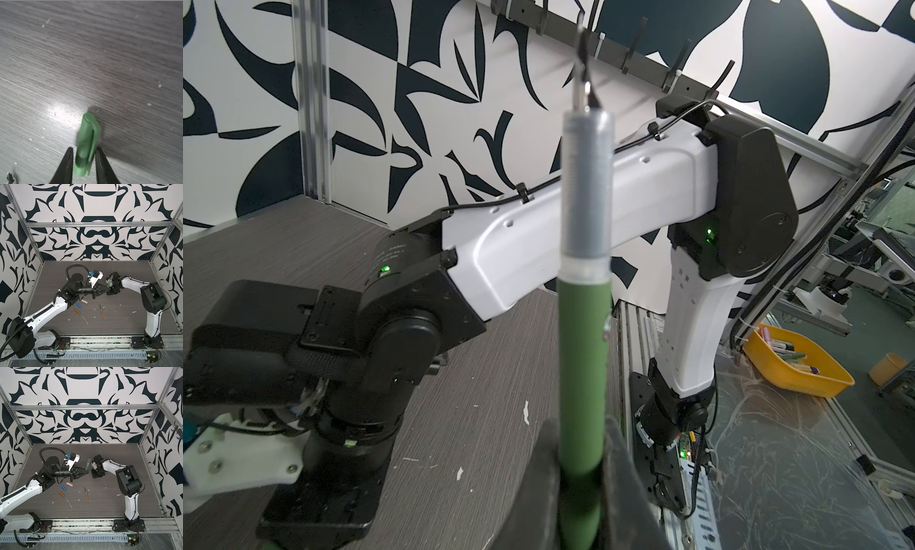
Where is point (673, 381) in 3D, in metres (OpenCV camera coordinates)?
(0.163, 0.127, 0.387)

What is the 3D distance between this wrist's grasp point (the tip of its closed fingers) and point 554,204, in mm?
134

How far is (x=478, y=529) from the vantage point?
13.41 inches

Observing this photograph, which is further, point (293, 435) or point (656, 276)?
point (656, 276)

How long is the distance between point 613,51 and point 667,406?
52.1 cm

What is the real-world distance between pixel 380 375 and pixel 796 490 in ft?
2.12

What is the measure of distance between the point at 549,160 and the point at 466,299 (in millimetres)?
488

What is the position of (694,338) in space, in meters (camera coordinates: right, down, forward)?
(0.164, 0.067, 0.332)

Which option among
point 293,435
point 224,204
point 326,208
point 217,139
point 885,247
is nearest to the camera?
point 293,435

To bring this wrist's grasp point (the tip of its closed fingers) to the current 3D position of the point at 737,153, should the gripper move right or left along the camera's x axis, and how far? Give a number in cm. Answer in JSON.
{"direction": "right", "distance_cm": 11.0}

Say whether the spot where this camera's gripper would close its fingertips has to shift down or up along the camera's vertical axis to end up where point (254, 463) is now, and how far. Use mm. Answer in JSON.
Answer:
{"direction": "down", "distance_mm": 74}

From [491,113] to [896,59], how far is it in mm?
694

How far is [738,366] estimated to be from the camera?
0.69 metres

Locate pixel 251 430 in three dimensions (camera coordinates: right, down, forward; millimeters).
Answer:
(-208, 102, 241)

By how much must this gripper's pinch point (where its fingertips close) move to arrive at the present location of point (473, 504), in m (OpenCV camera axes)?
(-0.088, 0.188, 0.261)

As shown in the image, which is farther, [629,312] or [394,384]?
[629,312]

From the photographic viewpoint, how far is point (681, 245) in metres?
0.29

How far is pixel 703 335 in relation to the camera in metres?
0.33

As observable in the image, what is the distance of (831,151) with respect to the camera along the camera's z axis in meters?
0.49

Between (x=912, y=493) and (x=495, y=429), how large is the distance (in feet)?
2.58

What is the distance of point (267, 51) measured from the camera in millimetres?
547

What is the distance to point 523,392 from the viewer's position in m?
0.48

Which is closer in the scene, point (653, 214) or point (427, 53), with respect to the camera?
point (653, 214)

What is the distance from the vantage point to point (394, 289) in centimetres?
18.0

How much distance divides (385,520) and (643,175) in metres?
0.39

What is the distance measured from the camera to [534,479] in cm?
7.2

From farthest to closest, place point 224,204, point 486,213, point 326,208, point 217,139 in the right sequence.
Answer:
point 326,208, point 224,204, point 217,139, point 486,213
